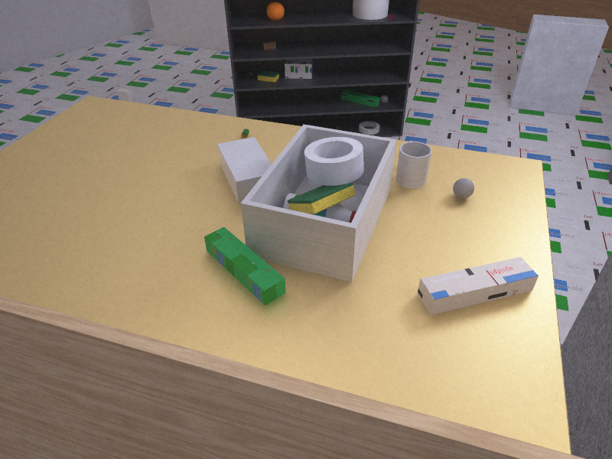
How much farther into the scene does the ball at pixel x=463, y=188 lie than the box at pixel x=476, y=284? Answer in a sentence. My estimate is 215 millimetres.
i need the depth for the spot at x=378, y=214
Tell me briefly. About 954 millimetres.
Is the spot at x=136, y=366 nearer to the camera than the spot at x=161, y=207, or the other way round? Answer in a sentence. The closer one is the spot at x=136, y=366.
How far into the scene is the spot at x=424, y=300, counting from the camera? Tell me briefly. Looks like 782 millimetres.
